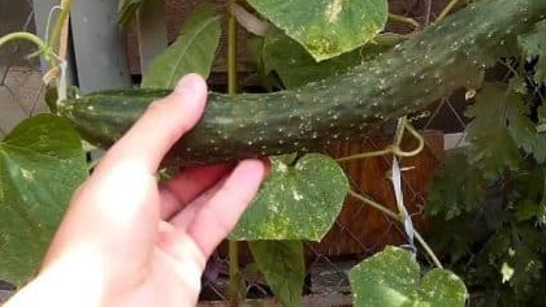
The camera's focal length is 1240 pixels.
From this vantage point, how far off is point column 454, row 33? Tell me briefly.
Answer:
79.0 centimeters from the camera.
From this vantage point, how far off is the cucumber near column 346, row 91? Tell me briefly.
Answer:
77.0 centimeters from the camera.
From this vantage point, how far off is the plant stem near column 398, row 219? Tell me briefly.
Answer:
88.0 centimeters from the camera.
